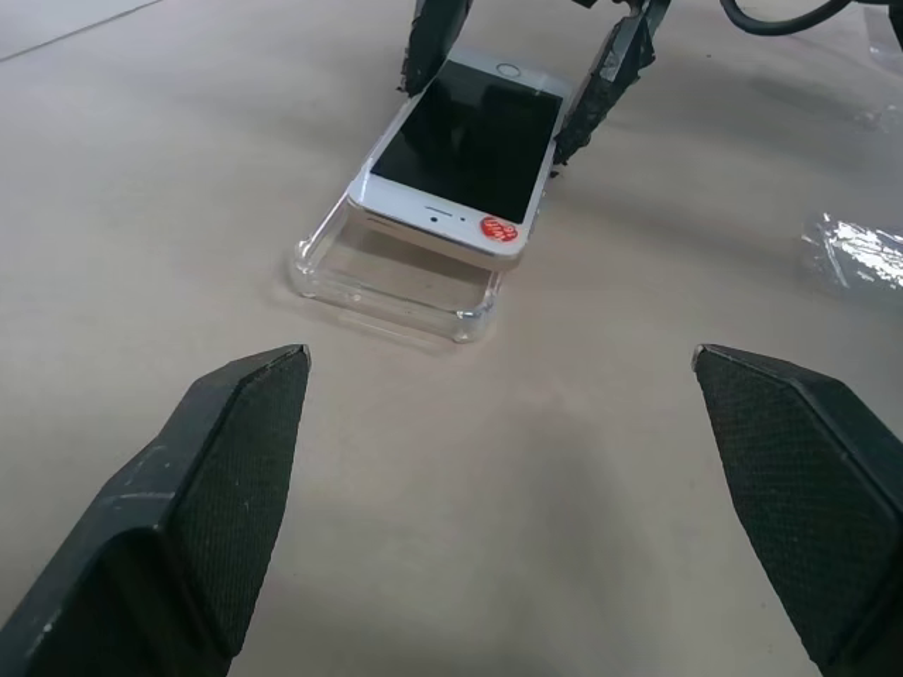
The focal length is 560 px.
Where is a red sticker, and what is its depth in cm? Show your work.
Position in the image: (495, 229)
Edges: (479, 223), (516, 238)
Size in the image = √((516 − 479)² + (238 − 223)²) = 40 px
True size ≈ 1.1 cm
Distance = focal length × true size / size in the image = 560 × 1.1 / 40 = 15.4 cm
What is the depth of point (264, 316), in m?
0.141
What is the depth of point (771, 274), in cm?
18.4
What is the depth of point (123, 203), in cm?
15.9
